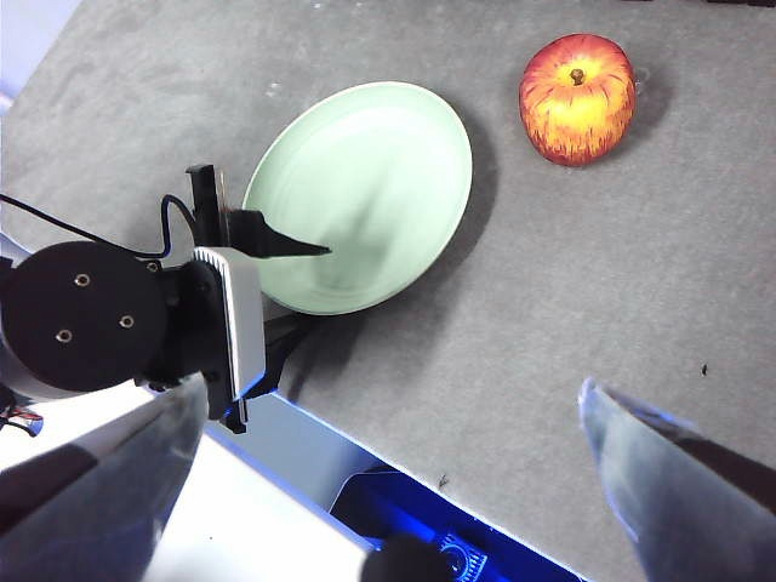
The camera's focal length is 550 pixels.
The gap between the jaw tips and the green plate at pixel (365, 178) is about 339 millimeters.
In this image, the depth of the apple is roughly 326 millimeters.
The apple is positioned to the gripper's right.
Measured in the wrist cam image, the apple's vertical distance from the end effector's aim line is 67 millimeters up.
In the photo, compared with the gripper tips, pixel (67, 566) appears lower.
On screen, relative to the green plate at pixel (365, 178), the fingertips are lower.
